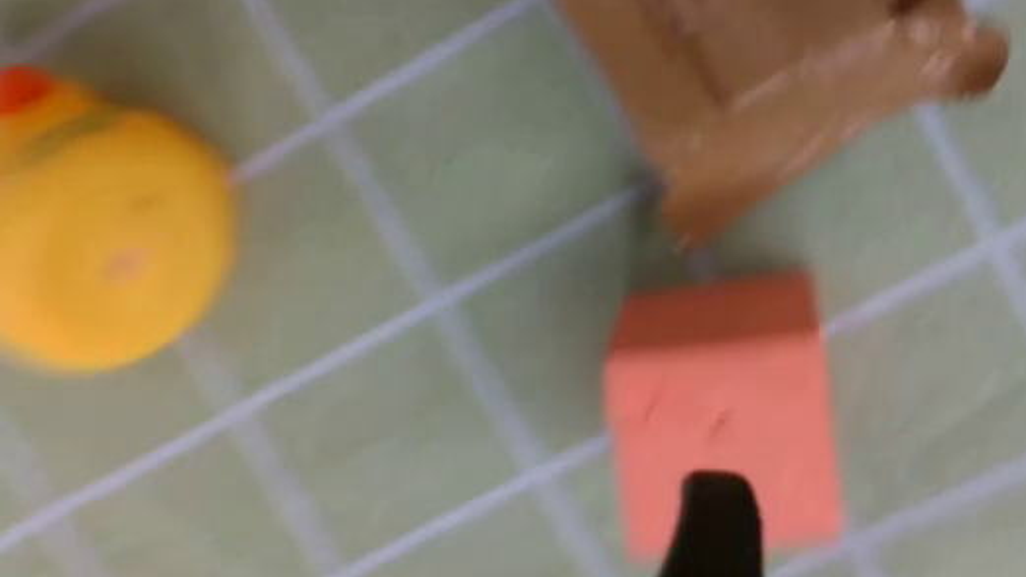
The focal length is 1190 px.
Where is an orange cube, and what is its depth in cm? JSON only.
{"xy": [715, 371], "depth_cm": 18.6}
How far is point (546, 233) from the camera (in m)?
0.22
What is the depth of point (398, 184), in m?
0.22
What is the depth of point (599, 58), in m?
0.19
